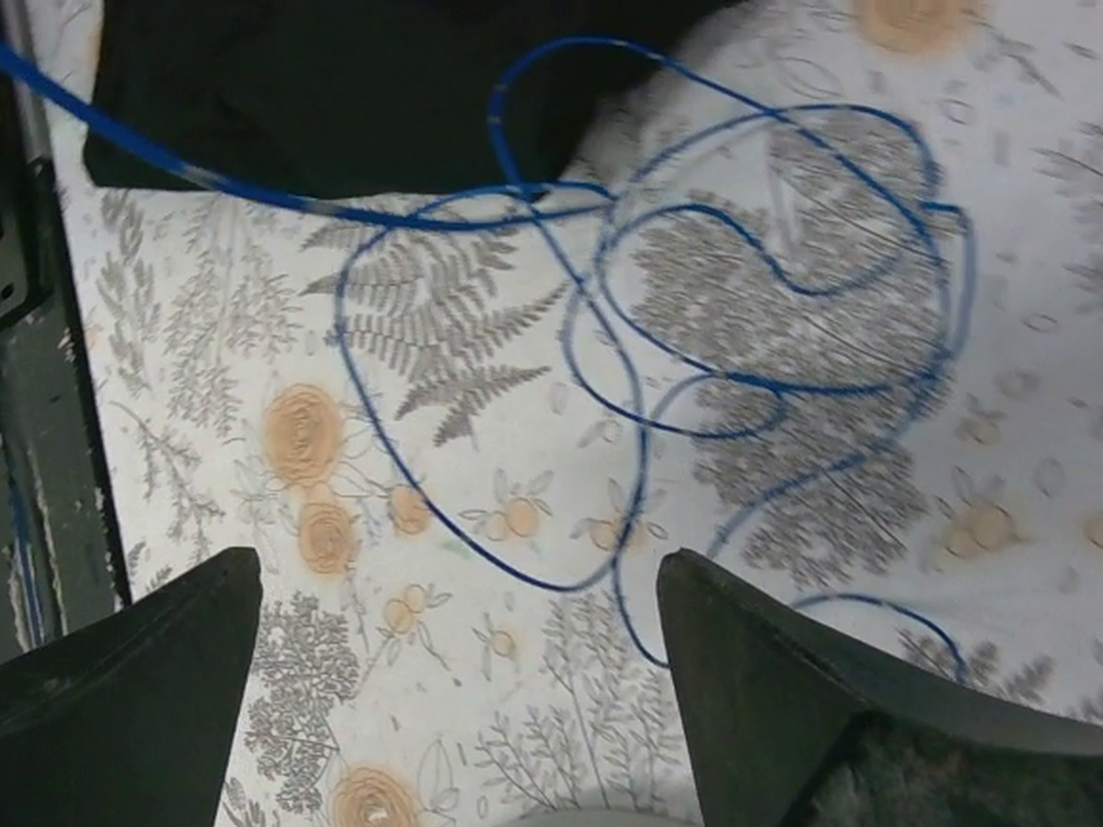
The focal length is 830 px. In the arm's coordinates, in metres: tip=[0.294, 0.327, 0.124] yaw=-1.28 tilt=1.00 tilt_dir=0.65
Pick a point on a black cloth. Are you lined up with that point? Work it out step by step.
Black cloth: at (317, 96)
Spot straight below the gripper: (652, 537)
Gap right in the picture ≈ -0.106 m
Gap up in the picture ≈ 0.151 m
Picture right, in the arm's axes = (cos(yaw), sin(yaw)) = (cos(-1.28), sin(-1.28)) = (0.287, -0.958)
Picture up, in the arm's axes = (-sin(yaw), cos(yaw)) = (0.958, 0.287)
Move = gap right × picture right + gap up × picture up = -0.106 × (0.287, -0.958) + 0.151 × (0.958, 0.287) = (0.114, 0.145) m
Target = tip + move = (0.294, 0.327) + (0.114, 0.145) = (0.408, 0.472) m
Length of the move = √(0.114² + 0.145²) = 0.184 m
Lined up (within 0.02 m)? 0.184 ≥ 0.02, so no
